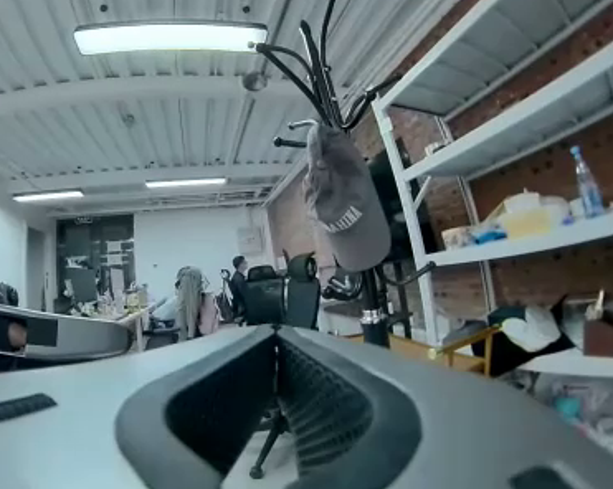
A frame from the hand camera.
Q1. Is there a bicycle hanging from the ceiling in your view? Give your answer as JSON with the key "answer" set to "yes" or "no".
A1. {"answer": "no"}

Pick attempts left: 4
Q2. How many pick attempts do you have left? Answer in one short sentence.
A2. I have 4 pick attempts left.

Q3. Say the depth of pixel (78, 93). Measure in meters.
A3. It's roughly 1.34 meters from the lens.

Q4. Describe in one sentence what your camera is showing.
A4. An office or workshop with a coat rack holding a grey cap, white shelves against a brick wall, black chairs and a person in the background, seen past the gripper in the foreground.

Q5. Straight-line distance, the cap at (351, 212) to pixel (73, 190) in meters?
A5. 3.99 meters

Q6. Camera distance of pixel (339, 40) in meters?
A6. It's about 1.72 meters away.

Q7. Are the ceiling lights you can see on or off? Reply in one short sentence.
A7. The ceiling lights are on.

